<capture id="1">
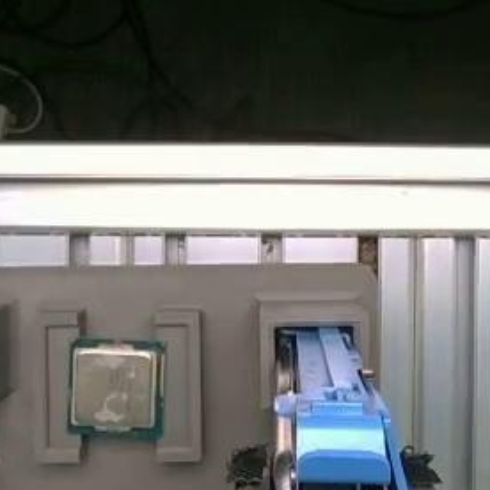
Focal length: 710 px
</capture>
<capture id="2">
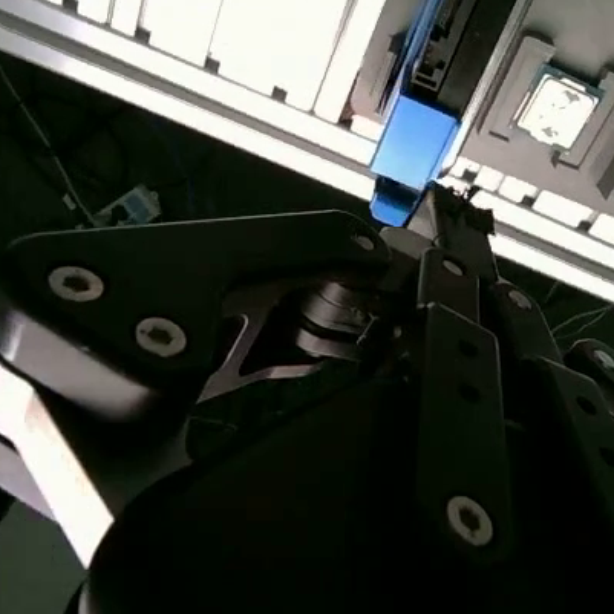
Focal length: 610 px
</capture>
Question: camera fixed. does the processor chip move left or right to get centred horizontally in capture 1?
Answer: Right

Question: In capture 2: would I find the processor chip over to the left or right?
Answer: Right

